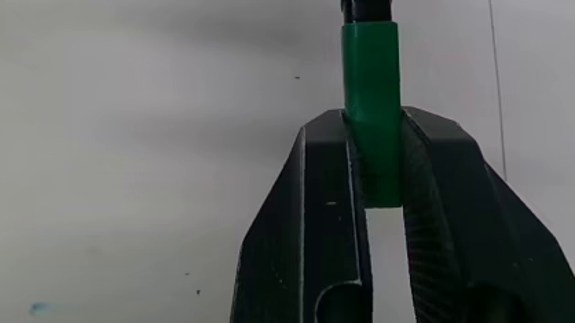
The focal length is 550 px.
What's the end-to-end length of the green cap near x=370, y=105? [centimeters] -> ~3.2 cm
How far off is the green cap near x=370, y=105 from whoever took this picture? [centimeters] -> ~9.4 cm
